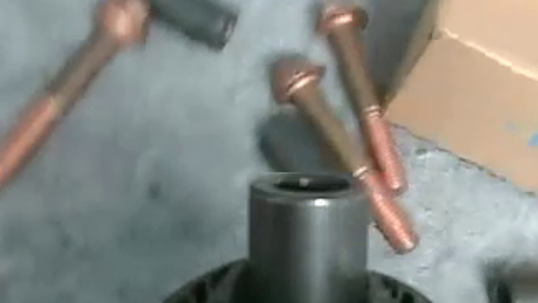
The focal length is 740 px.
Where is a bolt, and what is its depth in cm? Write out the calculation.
Pixel: (295, 78)
Opposite edges: (281, 60), (415, 231)
Span in the image = √((415 - 281)² + (231 - 60)²) = 217 px
True span ≈ 7.3 cm
Depth = focal length × true span / span in the image = 740 × 7.3 / 217 = 24.9 cm
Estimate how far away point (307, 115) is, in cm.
24.6
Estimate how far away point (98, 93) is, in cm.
24.0
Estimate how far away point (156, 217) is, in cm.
22.3
